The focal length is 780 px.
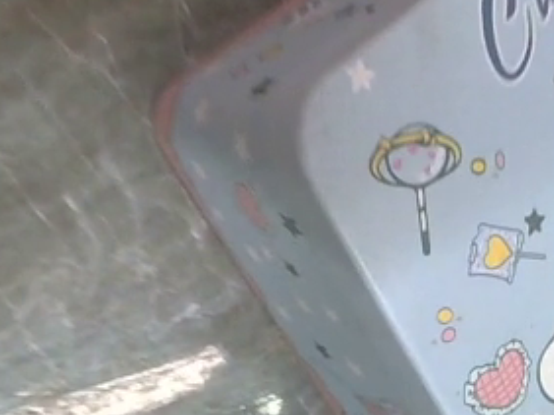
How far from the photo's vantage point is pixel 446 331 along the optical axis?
15.8 centimetres

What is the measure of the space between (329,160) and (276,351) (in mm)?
103

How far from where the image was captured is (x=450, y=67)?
0.150 meters

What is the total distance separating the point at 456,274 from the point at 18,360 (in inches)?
4.19

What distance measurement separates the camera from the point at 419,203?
0.150 m

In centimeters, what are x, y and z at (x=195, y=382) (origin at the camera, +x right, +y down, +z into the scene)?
(-2.2, 4.7, 21.7)

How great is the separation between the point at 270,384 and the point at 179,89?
0.090 m

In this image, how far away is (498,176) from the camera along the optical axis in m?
0.160

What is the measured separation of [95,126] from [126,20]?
0.028 metres

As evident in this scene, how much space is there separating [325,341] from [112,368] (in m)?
0.055

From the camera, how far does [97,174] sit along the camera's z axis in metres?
0.194

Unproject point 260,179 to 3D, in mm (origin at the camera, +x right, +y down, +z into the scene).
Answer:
(-3, -6, 155)

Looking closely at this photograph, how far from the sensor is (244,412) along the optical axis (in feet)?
0.741

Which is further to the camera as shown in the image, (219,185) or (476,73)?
(219,185)

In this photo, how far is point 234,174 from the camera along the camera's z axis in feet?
0.548

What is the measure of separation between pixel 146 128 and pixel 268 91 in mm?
58

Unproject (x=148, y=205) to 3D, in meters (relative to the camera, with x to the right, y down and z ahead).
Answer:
(-0.033, -0.001, 0.203)

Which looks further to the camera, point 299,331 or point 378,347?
point 299,331

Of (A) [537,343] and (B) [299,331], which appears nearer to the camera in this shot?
(A) [537,343]

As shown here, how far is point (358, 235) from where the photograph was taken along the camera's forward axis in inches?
5.67

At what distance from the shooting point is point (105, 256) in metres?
0.199

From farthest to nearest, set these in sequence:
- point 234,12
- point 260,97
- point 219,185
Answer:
point 234,12 > point 219,185 > point 260,97

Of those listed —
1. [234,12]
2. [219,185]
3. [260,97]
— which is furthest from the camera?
[234,12]
